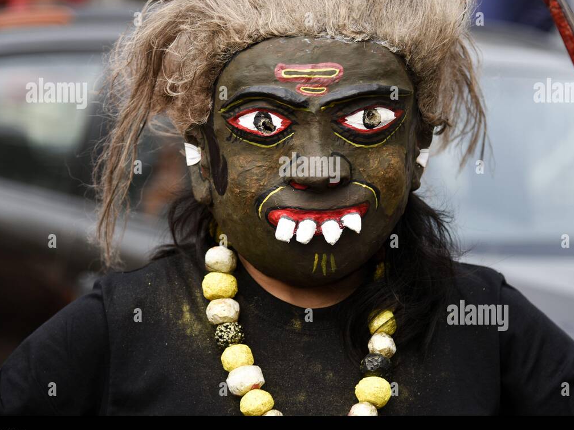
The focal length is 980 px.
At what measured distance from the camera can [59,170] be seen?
422 cm

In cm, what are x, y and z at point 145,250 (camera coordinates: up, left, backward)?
(-13, 54, -376)

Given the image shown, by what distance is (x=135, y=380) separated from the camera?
216 cm

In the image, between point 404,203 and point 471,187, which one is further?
point 471,187

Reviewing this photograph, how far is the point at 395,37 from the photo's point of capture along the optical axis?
2.15 m

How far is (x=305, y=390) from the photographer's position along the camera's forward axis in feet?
7.06

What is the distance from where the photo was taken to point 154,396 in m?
2.15

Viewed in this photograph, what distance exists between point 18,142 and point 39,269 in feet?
2.03

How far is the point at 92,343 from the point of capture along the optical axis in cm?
217

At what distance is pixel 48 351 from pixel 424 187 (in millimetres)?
1410

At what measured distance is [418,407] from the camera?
2158 mm

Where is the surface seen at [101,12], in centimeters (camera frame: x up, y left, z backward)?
(97, 88, -467)

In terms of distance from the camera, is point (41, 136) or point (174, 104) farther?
point (41, 136)

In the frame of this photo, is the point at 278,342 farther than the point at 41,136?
No

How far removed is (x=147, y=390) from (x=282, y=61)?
2.52 feet

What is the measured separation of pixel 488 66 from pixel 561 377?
199 centimetres

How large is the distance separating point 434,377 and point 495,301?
0.83 ft

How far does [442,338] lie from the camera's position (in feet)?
7.34

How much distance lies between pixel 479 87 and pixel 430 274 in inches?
20.8

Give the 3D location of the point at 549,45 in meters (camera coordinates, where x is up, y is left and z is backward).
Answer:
(0.77, -1.20, -4.42)

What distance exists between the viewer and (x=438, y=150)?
2594 millimetres
